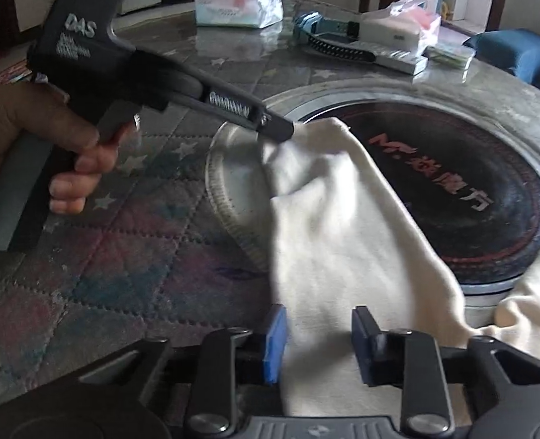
Can you tell how far the cream garment at [343, 228] is from the camera?
a) 21.3 centimeters b) 42.7 centimeters
a
28 centimeters — is pixel [305, 311] closer than that to the camera?
a) Yes b) No
a
Which is the closer of the two, pixel [348, 220] or pixel [282, 148]?
a) pixel [282, 148] b) pixel [348, 220]
b
Is pixel [318, 287] in front of pixel [241, 147], as seen from the camera?
a) Yes b) No
a
